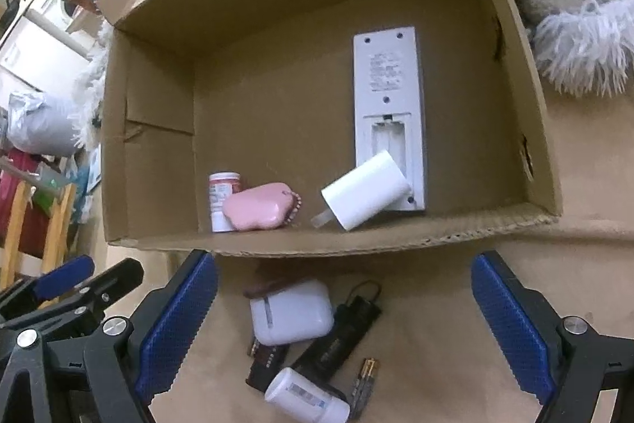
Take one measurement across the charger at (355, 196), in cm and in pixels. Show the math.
Real size ~ 2.7 cm
Endpoints: (343, 176), (370, 219)
Size in the image = sqrt((370 - 343)**2 + (219 - 176)**2) = 51 px
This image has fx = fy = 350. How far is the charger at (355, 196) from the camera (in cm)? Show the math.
Distance = focal length * real size / size in the image = 350 * 2.7 / 51 = 18.5 cm
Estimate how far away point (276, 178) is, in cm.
27.1
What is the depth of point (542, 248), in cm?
17.7
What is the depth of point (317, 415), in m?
0.16
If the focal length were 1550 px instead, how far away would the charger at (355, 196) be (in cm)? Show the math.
Distance = focal length * real size / size in the image = 1550 * 2.7 / 51 = 82.1 cm
